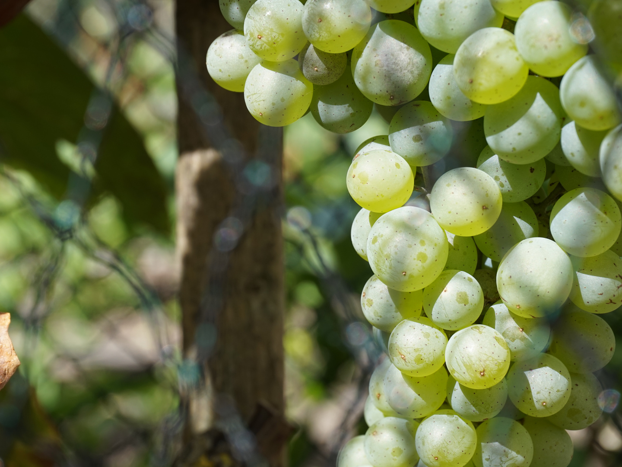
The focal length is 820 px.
Input: nearer the camera? the translucent grape at (391, 63) or the surface at (607, 14)
Output: The surface at (607, 14).
Input: how far away is the single round grape at (407, 249) from the camera in this shot
Measure in inches.
Output: 5.9in.
Input: Find out if the green grape at (520, 125) is farther than 3in from the camera
Return a boolean.
Output: True
Input: Guess how far the surface at (514, 331) is from the lens. Measure in inches.
Output: 6.2in.
Input: For this image, determine the depth of the surface at (599, 214). Measure in inches.
Output: 5.6in.
Input: distance camera the surface at (572, 213)
Measure in inches.
Output: 5.7in.
